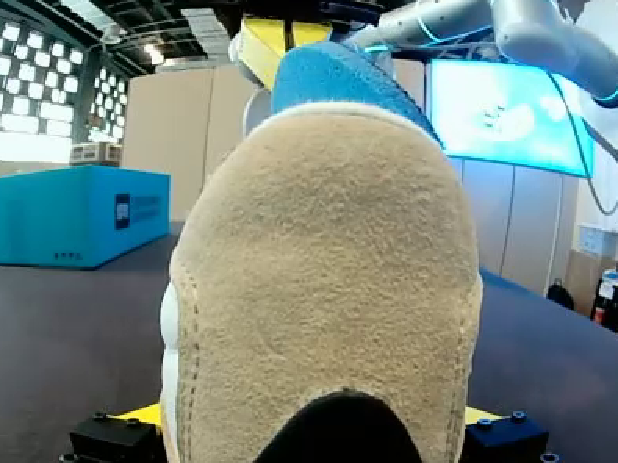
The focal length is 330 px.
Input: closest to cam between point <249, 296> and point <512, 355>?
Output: point <249, 296>
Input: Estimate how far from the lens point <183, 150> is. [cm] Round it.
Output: around 243 cm
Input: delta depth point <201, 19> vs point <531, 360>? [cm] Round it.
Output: around 398 cm
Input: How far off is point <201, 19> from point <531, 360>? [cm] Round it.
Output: around 557 cm
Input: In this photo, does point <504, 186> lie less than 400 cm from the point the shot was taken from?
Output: yes
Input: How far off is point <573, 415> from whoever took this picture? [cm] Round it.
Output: around 13 cm
